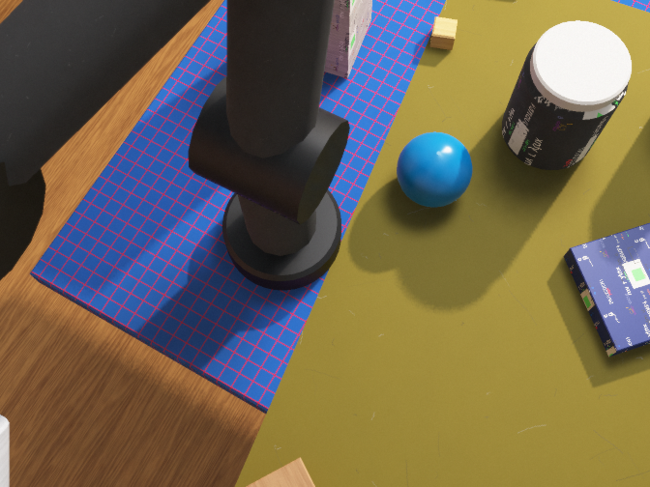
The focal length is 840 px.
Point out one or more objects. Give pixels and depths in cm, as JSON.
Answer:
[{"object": "block", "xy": [443, 33], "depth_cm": 80.9}, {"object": "ball", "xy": [434, 169], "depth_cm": 71.4}, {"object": "jar", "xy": [566, 95], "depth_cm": 67.1}, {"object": "box", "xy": [639, 286], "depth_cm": 72.0}]

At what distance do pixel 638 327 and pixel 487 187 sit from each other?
0.591 feet

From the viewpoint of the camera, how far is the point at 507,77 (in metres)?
0.817

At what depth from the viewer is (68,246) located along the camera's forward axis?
0.761 metres

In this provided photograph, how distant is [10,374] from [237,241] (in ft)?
3.521

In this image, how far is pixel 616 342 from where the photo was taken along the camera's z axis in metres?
0.703

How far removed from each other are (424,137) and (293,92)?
0.820 feet

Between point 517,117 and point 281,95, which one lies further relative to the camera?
point 517,117

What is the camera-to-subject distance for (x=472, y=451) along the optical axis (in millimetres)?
696

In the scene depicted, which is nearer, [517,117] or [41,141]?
[41,141]

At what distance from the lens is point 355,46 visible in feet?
2.629

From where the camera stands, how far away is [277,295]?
0.744 m

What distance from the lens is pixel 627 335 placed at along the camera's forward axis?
705 mm

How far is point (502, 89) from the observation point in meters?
0.813

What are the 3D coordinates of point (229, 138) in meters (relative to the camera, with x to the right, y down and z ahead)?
(-0.064, -0.070, 0.558)

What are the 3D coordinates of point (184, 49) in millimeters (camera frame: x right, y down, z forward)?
(-315, -434, 1865)

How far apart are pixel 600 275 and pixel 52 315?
122.1 centimetres
